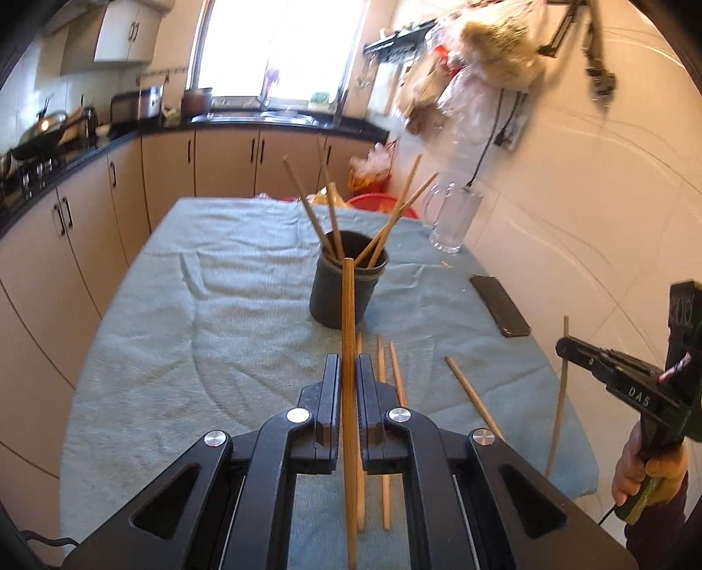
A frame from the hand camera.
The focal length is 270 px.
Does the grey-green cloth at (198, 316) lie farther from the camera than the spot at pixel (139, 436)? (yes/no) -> Yes
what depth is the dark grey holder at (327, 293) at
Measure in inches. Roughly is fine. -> Approximately 12 in
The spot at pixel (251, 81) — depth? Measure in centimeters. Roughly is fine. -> Approximately 139 cm
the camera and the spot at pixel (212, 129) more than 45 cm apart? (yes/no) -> Yes
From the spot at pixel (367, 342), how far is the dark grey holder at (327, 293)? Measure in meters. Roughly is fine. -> Approximately 0.08 m
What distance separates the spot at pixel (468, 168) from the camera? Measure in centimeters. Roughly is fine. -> Approximately 75 cm
